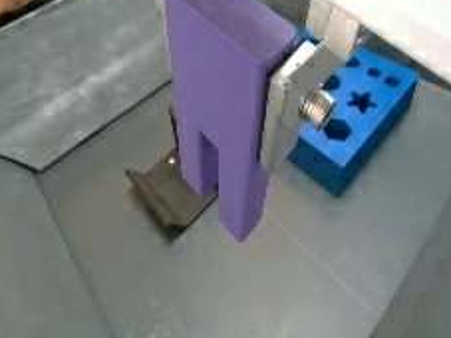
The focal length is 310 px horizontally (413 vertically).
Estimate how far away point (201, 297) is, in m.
0.409
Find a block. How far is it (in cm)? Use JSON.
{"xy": [372, 92], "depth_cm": 51.5}
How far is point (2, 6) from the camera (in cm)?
101.7
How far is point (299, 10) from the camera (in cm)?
76.7
